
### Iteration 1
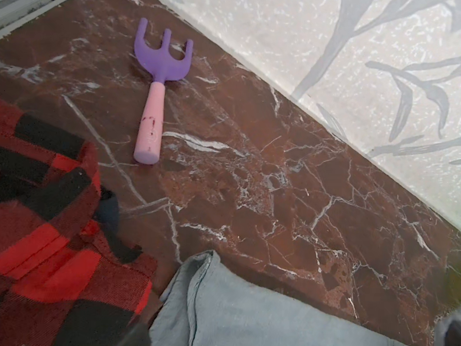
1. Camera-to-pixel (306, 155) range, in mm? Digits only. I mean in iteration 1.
491
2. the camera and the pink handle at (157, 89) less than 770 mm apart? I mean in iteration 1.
yes

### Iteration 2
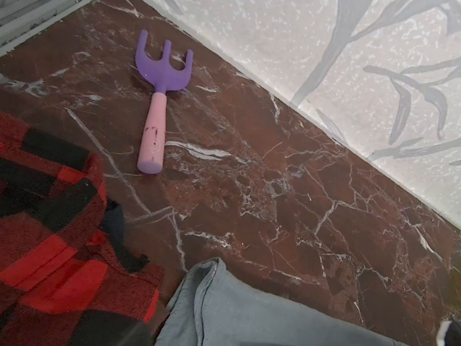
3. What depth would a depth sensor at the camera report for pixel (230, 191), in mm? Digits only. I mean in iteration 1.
400
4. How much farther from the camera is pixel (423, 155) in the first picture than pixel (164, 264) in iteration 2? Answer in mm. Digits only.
217
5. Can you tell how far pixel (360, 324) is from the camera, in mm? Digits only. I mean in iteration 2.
387
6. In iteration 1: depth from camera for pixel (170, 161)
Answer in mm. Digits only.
385
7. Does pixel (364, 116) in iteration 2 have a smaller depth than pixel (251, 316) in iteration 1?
no
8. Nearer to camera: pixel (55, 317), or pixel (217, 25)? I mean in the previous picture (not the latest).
pixel (55, 317)
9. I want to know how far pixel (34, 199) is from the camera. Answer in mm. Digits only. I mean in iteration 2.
251
